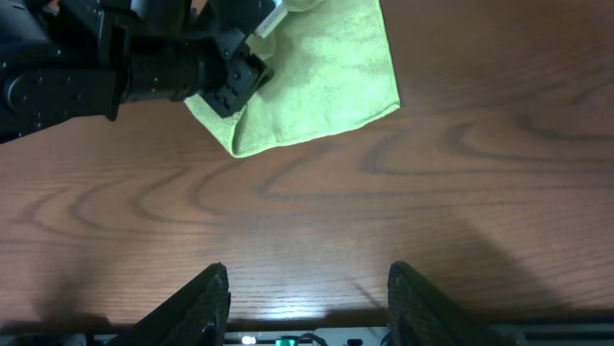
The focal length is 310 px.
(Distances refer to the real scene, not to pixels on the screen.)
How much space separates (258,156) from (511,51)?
0.320 m

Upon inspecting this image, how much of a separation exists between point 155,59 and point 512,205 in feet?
1.194

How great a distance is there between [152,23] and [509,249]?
15.01 inches

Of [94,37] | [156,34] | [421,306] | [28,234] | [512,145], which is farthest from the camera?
[28,234]

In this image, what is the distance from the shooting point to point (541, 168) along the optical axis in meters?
0.322

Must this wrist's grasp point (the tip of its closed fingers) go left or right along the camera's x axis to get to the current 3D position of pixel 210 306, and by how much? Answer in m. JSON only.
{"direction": "left", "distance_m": 0.024}

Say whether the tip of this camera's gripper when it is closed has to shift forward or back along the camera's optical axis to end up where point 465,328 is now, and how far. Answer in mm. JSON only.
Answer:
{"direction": "back", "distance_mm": 36}

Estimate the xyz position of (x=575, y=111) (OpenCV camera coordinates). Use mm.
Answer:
(283, -62, 322)

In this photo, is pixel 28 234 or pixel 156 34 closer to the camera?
pixel 156 34

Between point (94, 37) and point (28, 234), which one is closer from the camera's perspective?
point (94, 37)

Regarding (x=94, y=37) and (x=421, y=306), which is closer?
(x=421, y=306)

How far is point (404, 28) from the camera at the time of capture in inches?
15.04

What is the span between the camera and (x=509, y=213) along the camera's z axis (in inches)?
12.73

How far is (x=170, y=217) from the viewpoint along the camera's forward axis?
1.389 ft

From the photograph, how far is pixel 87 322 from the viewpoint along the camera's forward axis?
43.2cm

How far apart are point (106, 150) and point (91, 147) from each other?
0.028m

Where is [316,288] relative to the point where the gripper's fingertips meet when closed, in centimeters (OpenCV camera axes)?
(1.4, 10.2, 26.7)

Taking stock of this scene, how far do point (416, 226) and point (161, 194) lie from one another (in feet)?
1.103

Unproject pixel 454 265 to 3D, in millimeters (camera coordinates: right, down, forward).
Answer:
(160, 100, 329)

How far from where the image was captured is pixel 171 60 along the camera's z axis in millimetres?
248

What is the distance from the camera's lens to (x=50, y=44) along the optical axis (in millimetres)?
175

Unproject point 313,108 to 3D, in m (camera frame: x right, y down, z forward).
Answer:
(0.012, -0.080, 0.395)

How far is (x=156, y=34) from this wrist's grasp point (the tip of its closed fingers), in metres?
0.212

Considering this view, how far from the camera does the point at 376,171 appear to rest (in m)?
0.364

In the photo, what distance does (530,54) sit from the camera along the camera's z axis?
34.1cm

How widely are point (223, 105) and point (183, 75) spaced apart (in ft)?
0.212

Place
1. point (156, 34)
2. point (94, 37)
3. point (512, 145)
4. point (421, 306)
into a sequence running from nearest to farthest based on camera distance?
point (421, 306) → point (94, 37) → point (156, 34) → point (512, 145)
